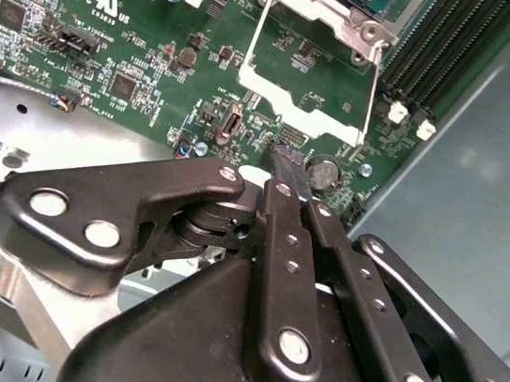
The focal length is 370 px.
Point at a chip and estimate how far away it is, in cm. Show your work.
Location: (11, 14)
Opposite edges: (6, 26), (15, 3)
Size in pixels = √((15 − 6)² + (26 − 3)²) = 25 px
True size ≈ 1.2 cm
Depth = focal length × true size / size in pixels = 370 × 1.2 / 25 = 17.8 cm
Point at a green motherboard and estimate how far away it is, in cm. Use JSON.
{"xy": [145, 59], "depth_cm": 18.9}
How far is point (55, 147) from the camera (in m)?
0.229
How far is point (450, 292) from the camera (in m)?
0.164
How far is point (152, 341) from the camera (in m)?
0.060
